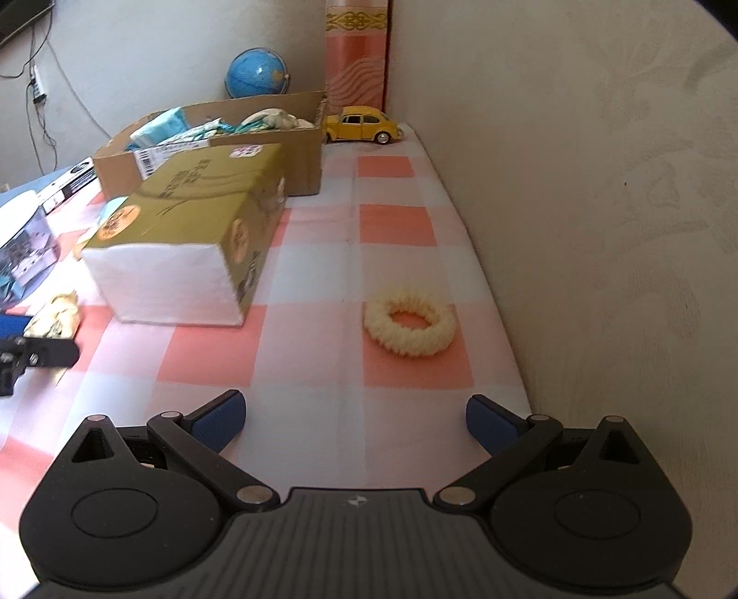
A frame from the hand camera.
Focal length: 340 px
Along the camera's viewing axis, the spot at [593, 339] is 11.7 centimeters out.
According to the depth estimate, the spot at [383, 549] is 4.3 centimeters from the camera.
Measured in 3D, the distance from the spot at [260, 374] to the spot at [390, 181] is 22.6 centimeters.
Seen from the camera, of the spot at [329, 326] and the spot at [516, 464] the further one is the spot at [329, 326].
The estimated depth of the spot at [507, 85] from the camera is 16.9 centimeters.
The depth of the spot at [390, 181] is 30.7 centimeters.
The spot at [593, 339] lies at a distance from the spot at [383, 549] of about 12.1 centimeters.
